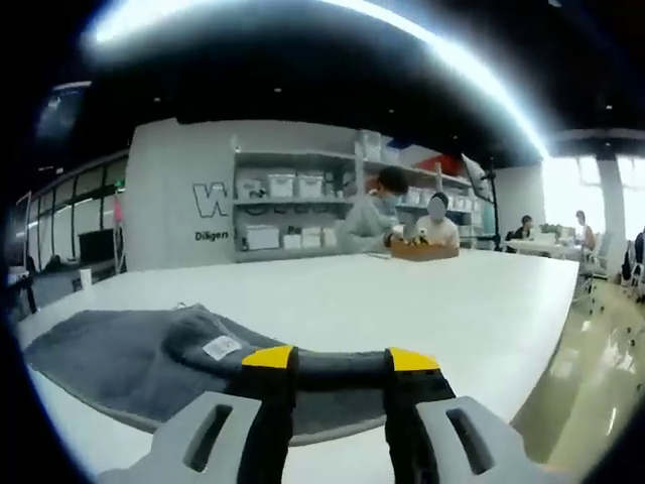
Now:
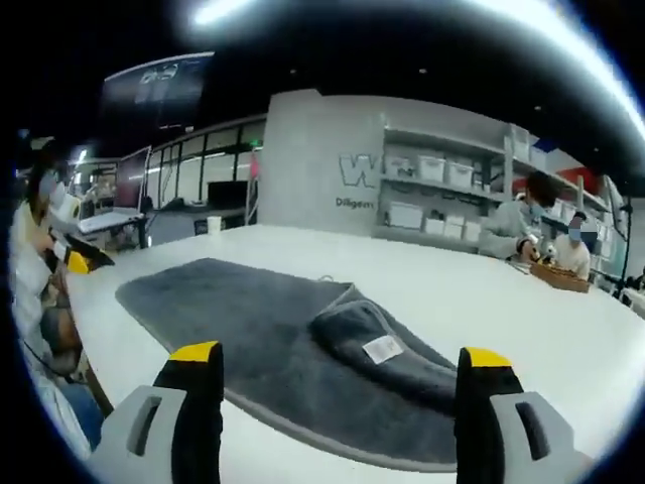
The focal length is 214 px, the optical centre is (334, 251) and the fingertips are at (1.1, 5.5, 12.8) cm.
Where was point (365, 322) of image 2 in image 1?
[200, 327]
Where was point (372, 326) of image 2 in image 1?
[208, 330]
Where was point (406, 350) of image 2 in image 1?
[245, 345]
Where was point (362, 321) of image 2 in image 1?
[197, 327]
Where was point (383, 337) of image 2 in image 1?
[220, 337]
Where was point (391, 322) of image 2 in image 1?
[230, 325]
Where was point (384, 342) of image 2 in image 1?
[221, 341]
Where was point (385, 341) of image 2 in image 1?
[222, 340]
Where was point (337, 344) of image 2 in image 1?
[183, 353]
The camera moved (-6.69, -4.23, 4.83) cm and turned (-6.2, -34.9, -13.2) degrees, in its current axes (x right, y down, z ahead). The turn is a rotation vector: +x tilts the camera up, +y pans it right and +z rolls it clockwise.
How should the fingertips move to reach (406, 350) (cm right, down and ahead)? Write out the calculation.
Same point in image 1: (245, 345)
Lens distortion: too large to triangulate
Estimated depth: about 23.5 cm
Right of the camera: about 8.9 cm
Down from the camera: about 12.3 cm
From the fingertips = (right, down, depth) - fingertips = (8.9, 12.3, 23.5) - (1.1, 5.5, 12.8) = (7.8, 6.8, 10.7) cm
Between the fingers? no
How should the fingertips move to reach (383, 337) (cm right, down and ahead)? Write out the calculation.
Same point in image 1: (220, 337)
Lens distortion: noticeable, but triangulation still works here
With the camera's turn undone = (220, 337) rotated by (6.2, 34.9, 13.2) degrees = (349, 292)
Shift in y = 292 - 337 = -45 px
Pixels from centre = 292 - 251 = 41 px
Depth = (focal length * move down - pixels from centre * move ahead) / shift = (214 * (-4.23) - 41 * 4.83) / (-45) = (-905.22 - 198.03) / (-45) = -1103.25 / (-45) = 24.5 cm
Right of the camera: about 6.0 cm
Down from the camera: about 10.6 cm
From the fingertips = (right, down, depth) - fingertips = (6.0, 10.6, 24.5) - (1.1, 5.5, 12.8) = (4.9, 5.1, 11.7) cm
Between the fingers? no
